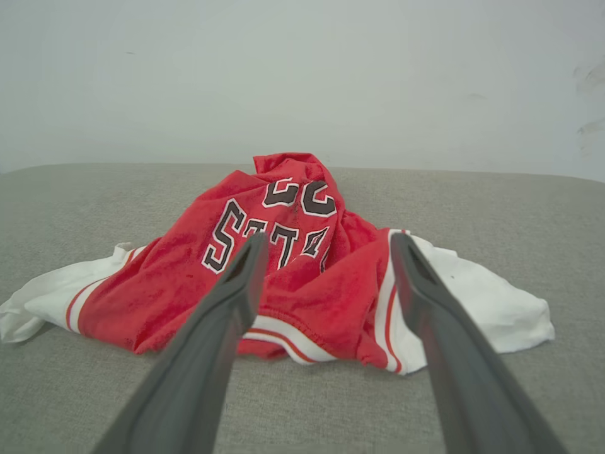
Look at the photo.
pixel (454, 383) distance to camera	61mm
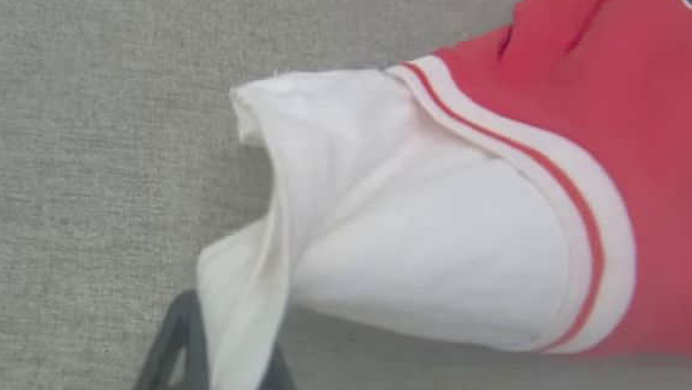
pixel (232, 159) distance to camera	189mm
